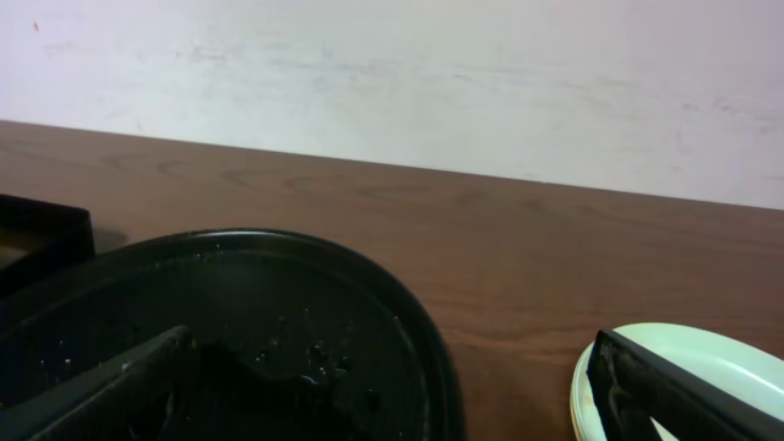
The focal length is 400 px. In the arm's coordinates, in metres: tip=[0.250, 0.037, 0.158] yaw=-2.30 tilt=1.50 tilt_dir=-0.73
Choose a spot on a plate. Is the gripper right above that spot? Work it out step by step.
Plate: at (741, 369)
Going straight down, the gripper lands: below the picture
Offset right in the picture ~ 0.251 m
Offset up in the picture ~ 0.128 m
Picture right, in the arm's axes = (cos(yaw), sin(yaw)) = (cos(-2.30), sin(-2.30)) = (-0.666, -0.746)
Picture up, in the arm's axes = (-sin(yaw), cos(yaw)) = (0.746, -0.666)
Move = offset right * picture right + offset up * picture up = 0.251 * (-0.666, -0.746) + 0.128 * (0.746, -0.666) = (-0.072, -0.272) m
Goal = tip + move = (0.250, 0.037) + (-0.072, -0.272) = (0.178, -0.235) m
Length of the move = sqrt((-0.072)**2 + (-0.272)**2) = 0.281 m
Lined up (within 0.02 m)? 0.281 >= 0.02, so no
